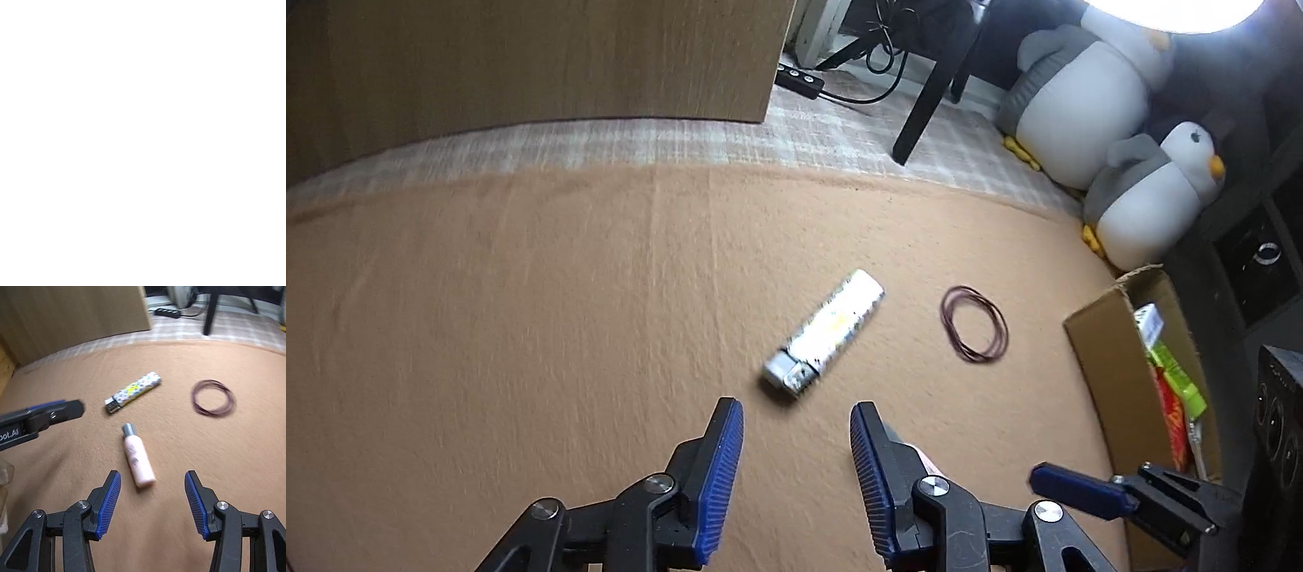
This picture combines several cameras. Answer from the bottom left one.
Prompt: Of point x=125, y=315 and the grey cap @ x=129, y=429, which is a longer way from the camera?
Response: point x=125, y=315

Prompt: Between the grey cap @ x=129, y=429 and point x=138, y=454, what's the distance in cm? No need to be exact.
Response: 3

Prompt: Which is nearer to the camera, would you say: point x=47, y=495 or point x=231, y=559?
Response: point x=231, y=559

